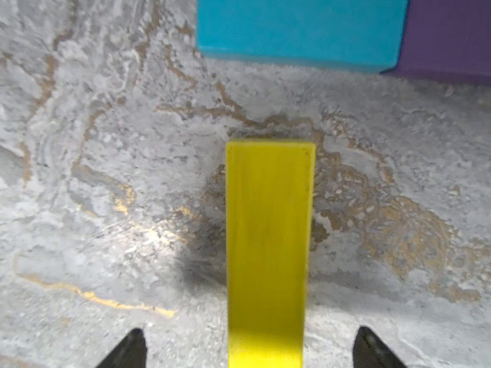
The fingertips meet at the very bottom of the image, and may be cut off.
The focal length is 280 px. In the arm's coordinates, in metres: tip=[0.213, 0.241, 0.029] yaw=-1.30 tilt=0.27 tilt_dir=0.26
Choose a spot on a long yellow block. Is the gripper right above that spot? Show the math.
Long yellow block: pixel (268, 261)
Spot straight below the gripper: (255, 335)
Offset right in the picture ~ 0.004 m
Offset up in the picture ~ 0.026 m
Picture right, in the arm's axes = (cos(yaw), sin(yaw)) = (cos(-1.30), sin(-1.30)) = (0.267, -0.964)
Picture up, in the arm's axes = (-sin(yaw), cos(yaw)) = (0.964, 0.267)
Move = offset right * picture right + offset up * picture up = 0.004 * (0.267, -0.964) + 0.026 * (0.964, 0.267) = (0.026, 0.003) m
New position = tip + move = (0.213, 0.241) + (0.026, 0.003) = (0.239, 0.244) m
Length of the move = sqrt(0.026**2 + 0.003**2) = 0.026 m
Lined up (within 0.02 m)? 0.026 >= 0.02, so no
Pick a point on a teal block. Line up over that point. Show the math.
Teal block: pixel (302, 5)
Spot straight below the gripper: (255, 335)
Offset right in the picture ~ 0.013 m
Offset up in the picture ~ 0.100 m
Picture right, in the arm's axes = (cos(yaw), sin(yaw)) = (cos(-1.30), sin(-1.30)) = (0.267, -0.964)
Picture up, in the arm's axes = (-sin(yaw), cos(yaw)) = (0.964, 0.267)
Move = offset right * picture right + offset up * picture up = 0.013 * (0.267, -0.964) + 0.100 * (0.964, 0.267) = (0.100, 0.014) m
New position = tip + move = (0.213, 0.241) + (0.100, 0.014) = (0.313, 0.255) m
Length of the move = sqrt(0.100**2 + 0.014**2) = 0.101 m
Already lined up (within 0.02 m)? 0.101 >= 0.02, so no
